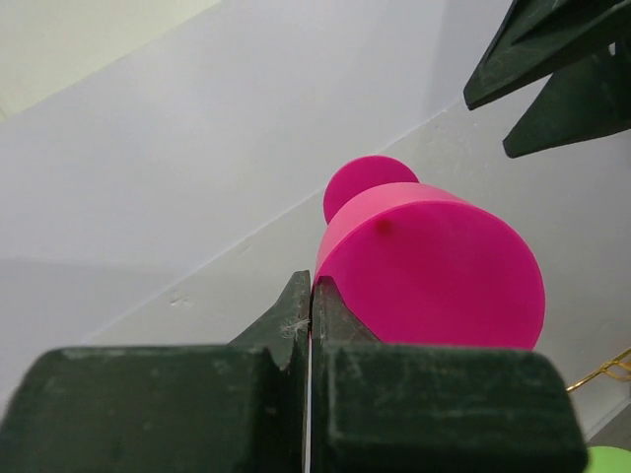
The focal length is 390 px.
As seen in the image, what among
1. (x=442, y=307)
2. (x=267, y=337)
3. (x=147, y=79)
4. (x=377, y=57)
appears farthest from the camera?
(x=377, y=57)

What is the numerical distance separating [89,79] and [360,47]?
436mm

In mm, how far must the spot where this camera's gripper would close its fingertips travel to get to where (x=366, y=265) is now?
41

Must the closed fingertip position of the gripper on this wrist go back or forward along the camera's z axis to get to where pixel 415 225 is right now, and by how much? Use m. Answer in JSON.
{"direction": "forward", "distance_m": 0.023}

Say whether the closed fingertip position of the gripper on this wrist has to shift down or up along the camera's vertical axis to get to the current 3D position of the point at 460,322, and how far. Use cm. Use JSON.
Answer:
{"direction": "down", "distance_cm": 1.9}

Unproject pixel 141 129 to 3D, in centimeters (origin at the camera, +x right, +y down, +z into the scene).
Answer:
(-27.1, -16.9, 59.6)

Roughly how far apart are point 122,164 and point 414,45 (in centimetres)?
51.8

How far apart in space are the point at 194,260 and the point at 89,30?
0.399 metres

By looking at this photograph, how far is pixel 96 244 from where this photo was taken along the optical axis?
0.576 m

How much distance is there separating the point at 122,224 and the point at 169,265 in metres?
0.094

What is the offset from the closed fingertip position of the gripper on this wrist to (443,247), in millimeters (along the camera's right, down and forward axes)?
(57, -13, 16)

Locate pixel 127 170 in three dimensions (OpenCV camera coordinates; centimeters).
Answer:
(-28.9, -10.3, 59.0)

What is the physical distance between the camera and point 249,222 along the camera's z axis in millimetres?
606

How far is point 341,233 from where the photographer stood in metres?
0.134

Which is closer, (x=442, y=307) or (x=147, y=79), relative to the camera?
(x=442, y=307)

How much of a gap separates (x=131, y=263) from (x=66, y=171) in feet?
0.561

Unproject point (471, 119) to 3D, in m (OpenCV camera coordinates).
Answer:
(0.268, -0.204, 0.660)

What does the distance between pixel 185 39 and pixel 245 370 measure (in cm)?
69.8

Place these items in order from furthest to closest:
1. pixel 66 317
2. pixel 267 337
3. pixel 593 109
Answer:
pixel 66 317 → pixel 593 109 → pixel 267 337

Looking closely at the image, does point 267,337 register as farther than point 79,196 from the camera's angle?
No

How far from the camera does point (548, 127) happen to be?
27.2 centimetres

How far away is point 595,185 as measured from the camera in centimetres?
68.0

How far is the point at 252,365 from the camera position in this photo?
0.036 m

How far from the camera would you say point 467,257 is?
0.157 metres

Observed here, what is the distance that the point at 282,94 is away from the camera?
2.051ft

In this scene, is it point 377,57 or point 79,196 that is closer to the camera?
point 79,196

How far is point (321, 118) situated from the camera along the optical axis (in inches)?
24.81
